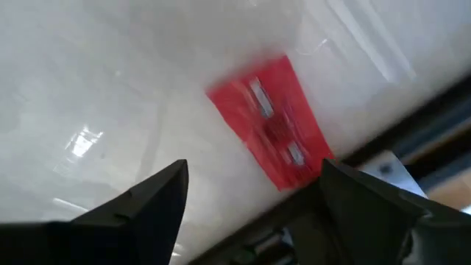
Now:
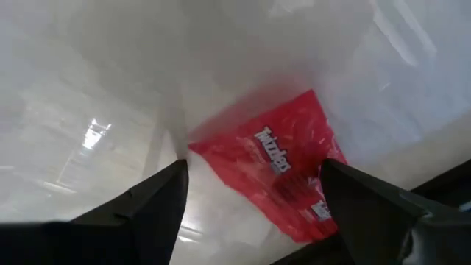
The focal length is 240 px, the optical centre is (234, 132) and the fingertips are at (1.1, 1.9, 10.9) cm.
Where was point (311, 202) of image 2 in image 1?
[290, 147]
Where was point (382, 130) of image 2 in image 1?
[339, 89]
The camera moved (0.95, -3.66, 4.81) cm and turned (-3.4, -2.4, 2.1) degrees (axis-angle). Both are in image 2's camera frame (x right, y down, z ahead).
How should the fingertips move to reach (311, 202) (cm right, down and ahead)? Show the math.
Same point in image 1: (290, 147)
Lens distortion: small
Corrected for the turn = (290, 147) rotated by (3.4, 2.4, -2.1) degrees = (301, 131)
Disparity in y = 131 - 202 = -71 px
Pixels from centre = 131 - 132 = -1 px
Depth = (focal length * move down - pixels from centre * move ahead) / disparity = (240 * (-3.66) - (-1) * 4.81) / (-71) = (-878.4 - (-4.81)) / (-71) = -873.59 / (-71) = 12.3 cm
Right of the camera = (x - centre x) * depth / focal length = (311 - 234) * 12.3 / 240 = 3.9 cm
Down from the camera = (y - centre y) * depth / focal length = (202 - 132) * 12.3 / 240 = 3.6 cm
From the fingertips = (right, down, depth) - fingertips = (3.9, 3.6, 12.3) - (1.1, 1.9, 10.9) = (2.8, 1.7, 1.4) cm
Would closing now pinch that exact spot? no
